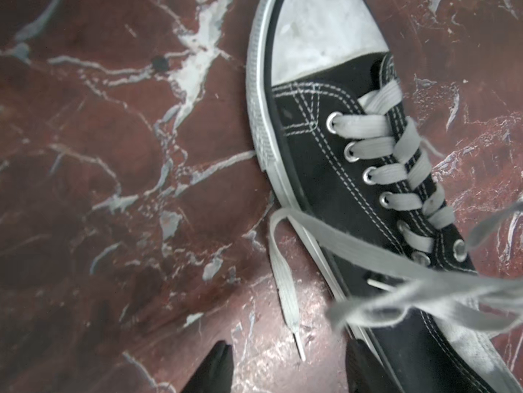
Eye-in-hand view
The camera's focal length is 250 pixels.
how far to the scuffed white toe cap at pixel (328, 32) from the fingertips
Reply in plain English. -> The gap from the gripper tips to the scuffed white toe cap at pixel (328, 32) is around 13.4 cm.
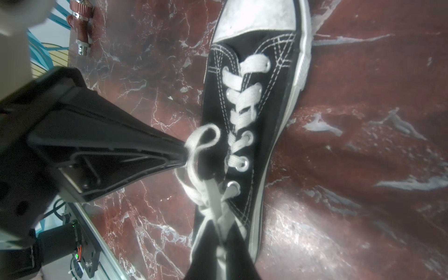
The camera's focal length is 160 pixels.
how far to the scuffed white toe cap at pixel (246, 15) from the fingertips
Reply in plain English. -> The gap from the gripper tips to the scuffed white toe cap at pixel (246, 15) is around 13.6 cm.
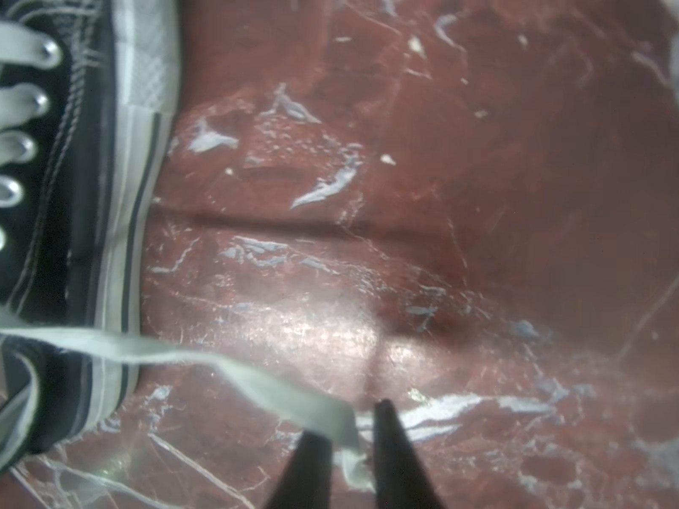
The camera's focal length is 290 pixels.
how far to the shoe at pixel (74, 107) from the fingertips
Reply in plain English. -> The gap from the gripper tips to the shoe at pixel (74, 107) is around 14.7 cm.
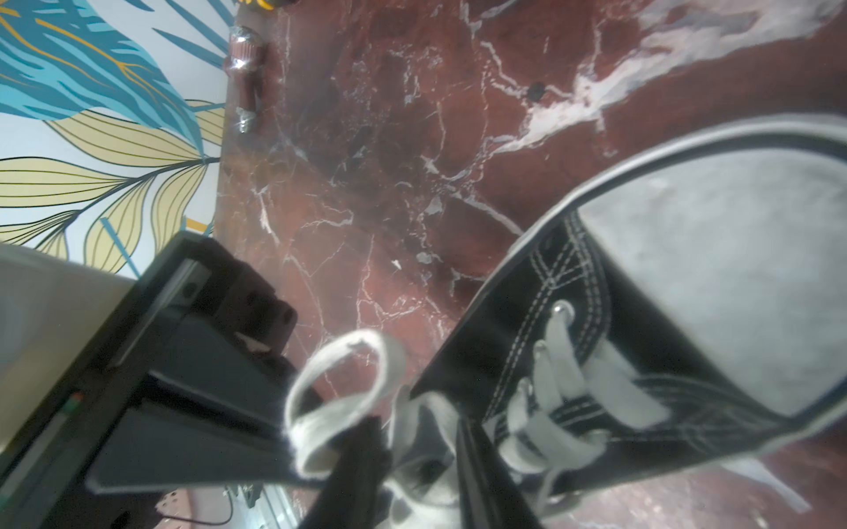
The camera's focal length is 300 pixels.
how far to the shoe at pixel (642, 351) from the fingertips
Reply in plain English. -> The gap from the gripper tips to the shoe at pixel (642, 351) is around 7.1 cm.
